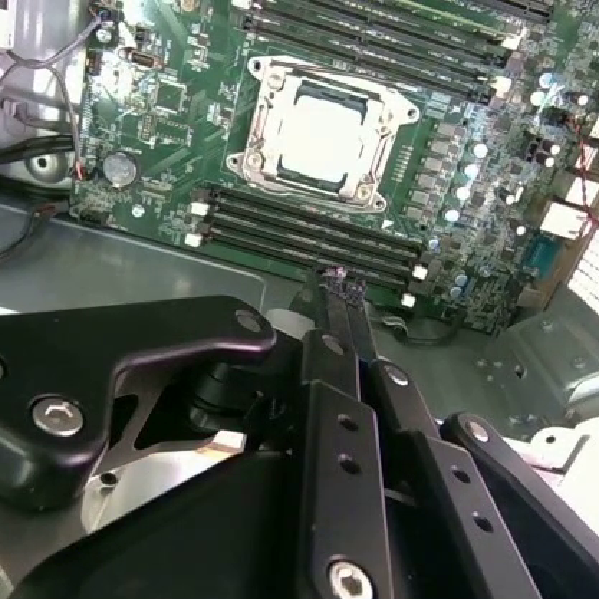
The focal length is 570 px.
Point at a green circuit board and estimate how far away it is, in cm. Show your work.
Pixel: (282, 137)
Opposite edges: (82, 116), (563, 167)
Span in pixels = √((563 − 82)² + (167 − 116)²) = 484 px
True span ≈ 29.1 cm
Distance = focal length × true span ÷ span in pixels = 570 × 29.1 ÷ 484 = 34.3 cm
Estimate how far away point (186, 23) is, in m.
0.32
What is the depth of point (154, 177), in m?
0.35
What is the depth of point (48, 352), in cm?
8.4
